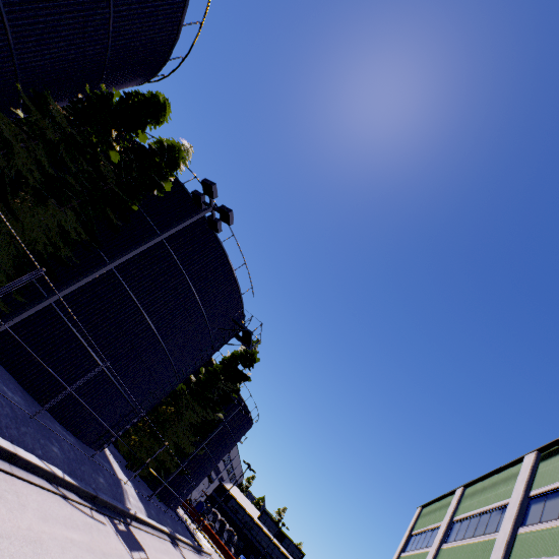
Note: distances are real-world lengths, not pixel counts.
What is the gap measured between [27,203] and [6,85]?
12.6 ft

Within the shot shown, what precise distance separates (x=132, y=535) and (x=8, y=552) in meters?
9.71

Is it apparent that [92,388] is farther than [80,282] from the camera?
Yes

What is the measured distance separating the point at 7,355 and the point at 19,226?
226 inches

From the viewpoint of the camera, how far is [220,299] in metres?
20.7

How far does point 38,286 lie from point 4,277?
2429 mm

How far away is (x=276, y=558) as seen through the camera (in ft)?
189

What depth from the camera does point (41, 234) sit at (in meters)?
12.3

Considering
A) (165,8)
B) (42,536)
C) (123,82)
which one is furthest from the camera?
(123,82)

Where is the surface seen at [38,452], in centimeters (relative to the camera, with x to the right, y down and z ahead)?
(-780, 559, 993)

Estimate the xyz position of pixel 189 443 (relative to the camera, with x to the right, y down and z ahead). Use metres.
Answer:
(-7.82, 14.17, 27.14)

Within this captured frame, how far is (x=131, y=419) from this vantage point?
18.7 metres

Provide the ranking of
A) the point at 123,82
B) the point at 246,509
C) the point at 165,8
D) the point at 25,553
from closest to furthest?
the point at 25,553, the point at 165,8, the point at 123,82, the point at 246,509

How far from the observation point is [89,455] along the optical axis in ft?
52.0

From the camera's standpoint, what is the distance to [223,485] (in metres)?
65.1

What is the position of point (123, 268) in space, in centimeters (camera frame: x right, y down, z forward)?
(-814, -52, 1655)

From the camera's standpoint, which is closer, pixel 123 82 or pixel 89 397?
pixel 123 82

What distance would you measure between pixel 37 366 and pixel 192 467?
79.6 feet

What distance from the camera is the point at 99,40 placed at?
1101cm

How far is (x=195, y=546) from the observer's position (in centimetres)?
2644

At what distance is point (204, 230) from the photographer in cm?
1948

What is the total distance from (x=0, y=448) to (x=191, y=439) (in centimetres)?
2301

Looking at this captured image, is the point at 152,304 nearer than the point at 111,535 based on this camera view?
No
